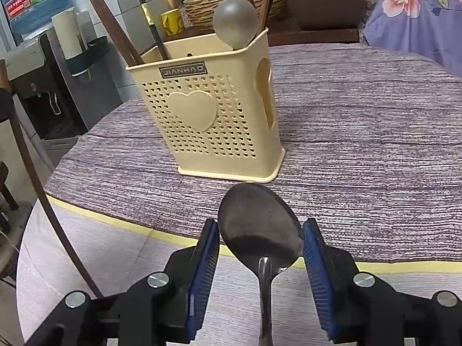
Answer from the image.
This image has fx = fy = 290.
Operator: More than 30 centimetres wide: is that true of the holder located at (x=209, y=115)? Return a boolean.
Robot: false
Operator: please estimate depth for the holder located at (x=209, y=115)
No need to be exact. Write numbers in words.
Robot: twenty-eight centimetres
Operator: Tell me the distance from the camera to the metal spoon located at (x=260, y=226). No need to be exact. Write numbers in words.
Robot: thirteen centimetres
